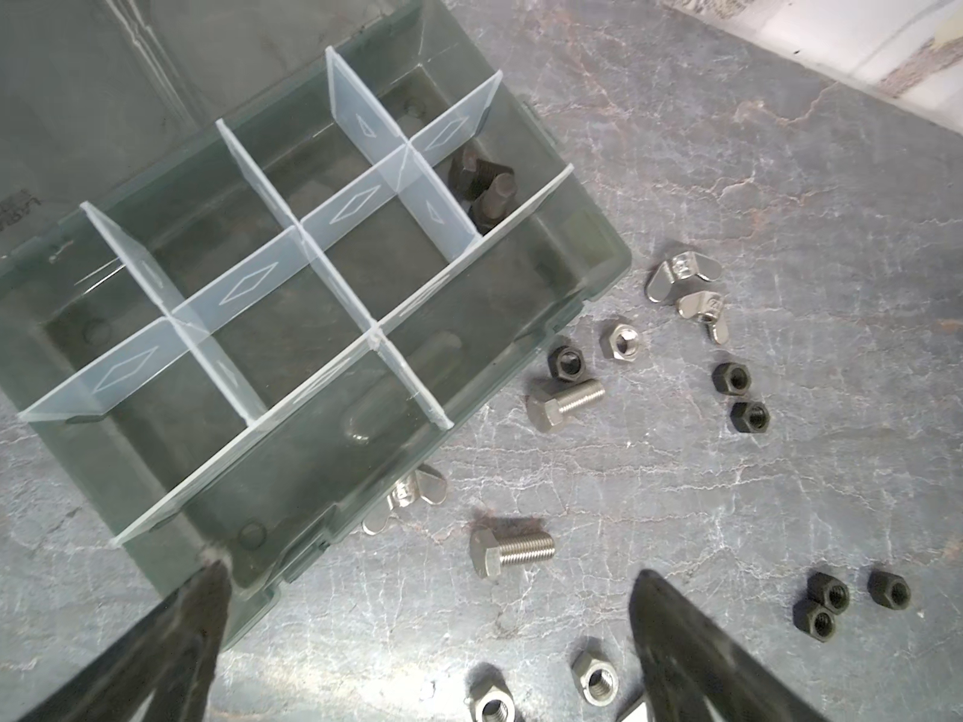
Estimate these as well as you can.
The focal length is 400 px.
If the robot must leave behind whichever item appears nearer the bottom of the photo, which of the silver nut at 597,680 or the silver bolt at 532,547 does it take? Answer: the silver bolt
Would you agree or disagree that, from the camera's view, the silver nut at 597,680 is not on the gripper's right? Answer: disagree
